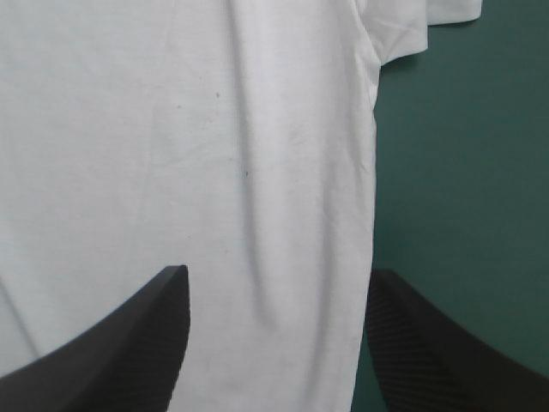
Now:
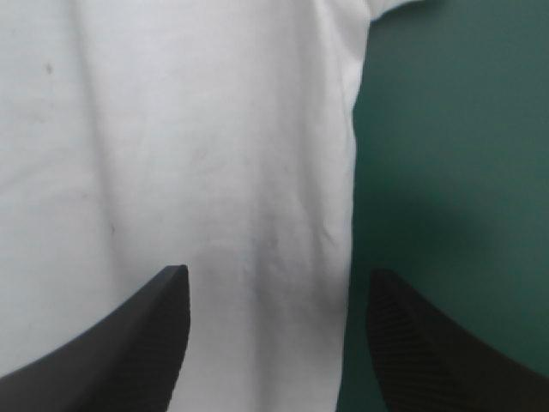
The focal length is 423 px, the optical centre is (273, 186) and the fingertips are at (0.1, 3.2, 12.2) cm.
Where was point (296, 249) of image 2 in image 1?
[346, 179]
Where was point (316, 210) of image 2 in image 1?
[357, 155]
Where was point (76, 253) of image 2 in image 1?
[223, 191]
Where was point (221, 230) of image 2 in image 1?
[304, 175]
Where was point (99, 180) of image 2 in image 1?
[239, 151]
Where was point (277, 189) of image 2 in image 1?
[335, 149]
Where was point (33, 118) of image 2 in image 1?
[206, 120]
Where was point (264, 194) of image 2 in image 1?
[328, 154]
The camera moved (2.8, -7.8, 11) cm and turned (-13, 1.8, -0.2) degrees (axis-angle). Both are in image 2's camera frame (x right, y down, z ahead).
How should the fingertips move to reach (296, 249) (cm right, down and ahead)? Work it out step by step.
Same point in image 1: (346, 179)
Lens distortion: small
With the camera's turn undone = (346, 179) rotated by (13, -1.8, 0.2) degrees = (335, 81)
Parallax in y = 81 - 249 = -168 px
Pixels from centre = 81 - 186 = -105 px
Depth = (focal length × move down - pixels from centre × move ahead) / parallax = (423 × (-7.8) - (-105) × 11) / (-168) = (-3299.4 - (-1155)) / (-168) = -2144.4 / (-168) = 12.8 cm
Right of the camera = (x - centre x) × depth / focal length = (296 - 273) × 12.8 / 423 = 0.7 cm
Down from the camera = (y - centre y) × depth / focal length = (249 - 186) × 12.8 / 423 = 1.9 cm
From the fingertips = (right, down, depth) - fingertips = (0.7, 1.9, 12.8) - (0.1, 3.2, 12.2) = (0.6, -1.3, 0.6) cm
Between the fingers? maybe
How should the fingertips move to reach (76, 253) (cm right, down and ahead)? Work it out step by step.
Same point in image 1: (223, 191)
Lens distortion: small
With the camera's turn undone = (223, 191) rotated by (13, -1.8, 0.2) degrees = (208, 93)
Parallax in y = 93 - 253 = -160 px
Pixels from centre = 93 - 186 = -93 px
Depth = (focal length × move down - pixels from centre × move ahead) / parallax = (423 × (-7.8) - (-93) × 11) / (-160) = (-3299.4 - (-1023)) / (-160) = -2276.4 / (-160) = 14.2 cm
Right of the camera = (x - centre x) × depth / focal length = (76 - 273) × 14.2 / 423 = -6.6 cm
Down from the camera = (y - centre y) × depth / focal length = (253 - 186) × 14.2 / 423 = 2.2 cm
From the fingertips = (right, down, depth) - fingertips = (-6.6, 2.2, 14.2) - (0.1, 3.2, 12.2) = (-6.7, -1.0, 2.0) cm
Between the fingers? no
